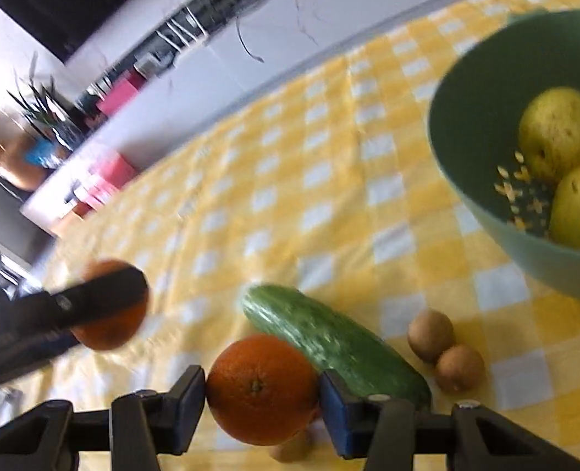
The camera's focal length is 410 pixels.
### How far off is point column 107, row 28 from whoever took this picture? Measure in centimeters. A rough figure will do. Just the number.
171

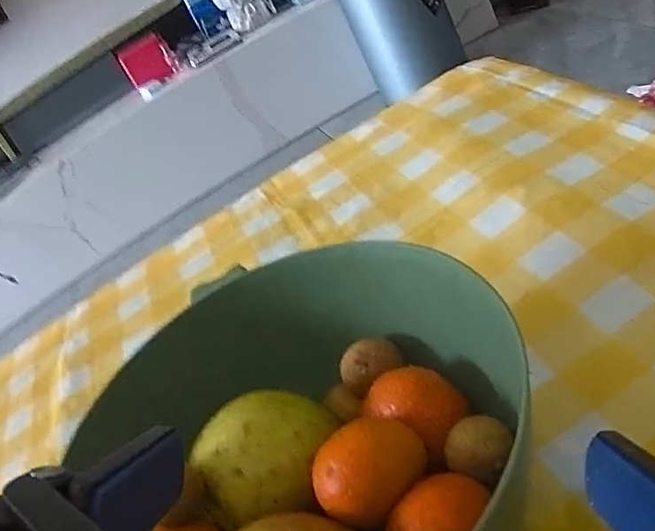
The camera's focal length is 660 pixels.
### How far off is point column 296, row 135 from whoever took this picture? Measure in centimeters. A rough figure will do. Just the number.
173

